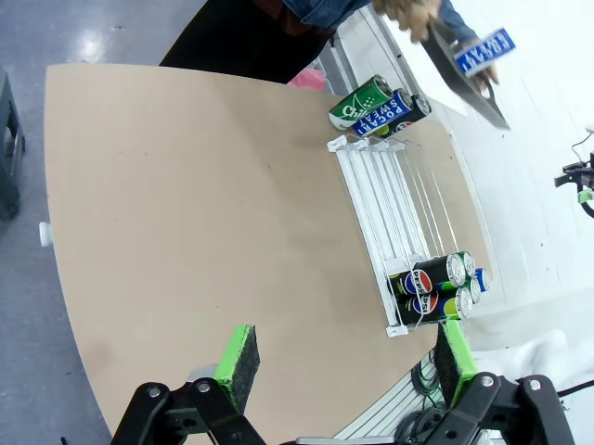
> So which is further, the spot at pixel <245, 213> or the spot at pixel <329, 78>?
[1] the spot at pixel <245, 213> [2] the spot at pixel <329, 78>
[2] the spot at pixel <329, 78>
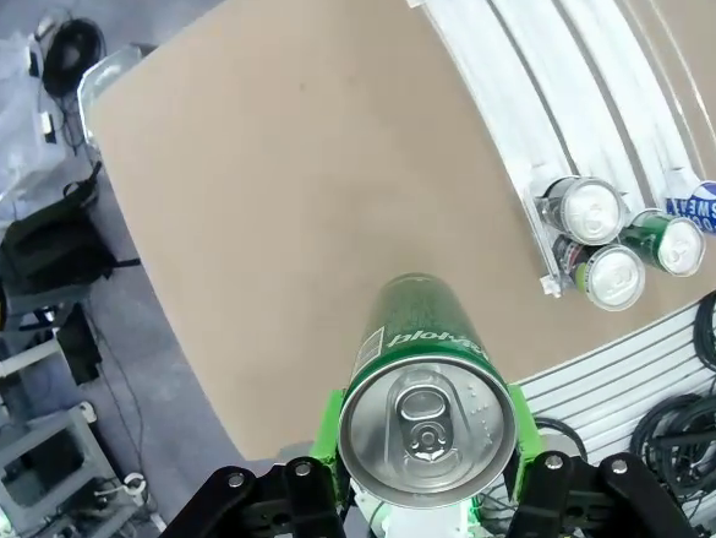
> So which is further, the rack at <524, 114> or the spot at pixel <55, 337>?
[1] the spot at pixel <55, 337> [2] the rack at <524, 114>
[1] the spot at pixel <55, 337>
